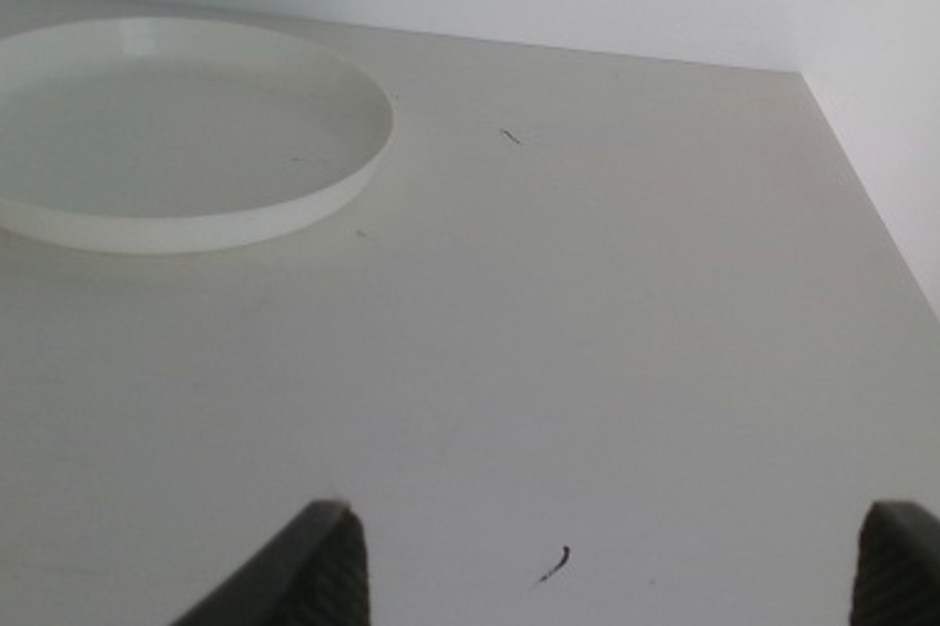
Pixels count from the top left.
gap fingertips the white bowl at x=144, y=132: 42.0 centimetres
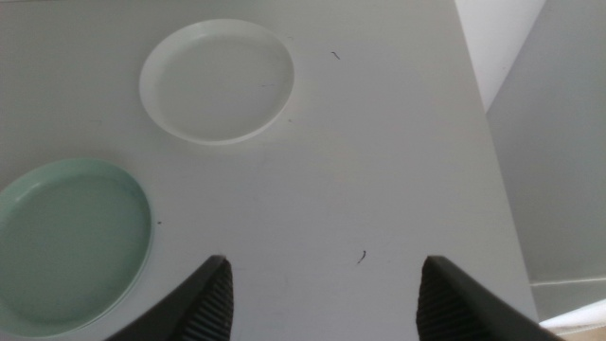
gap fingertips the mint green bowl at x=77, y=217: 41.1 centimetres
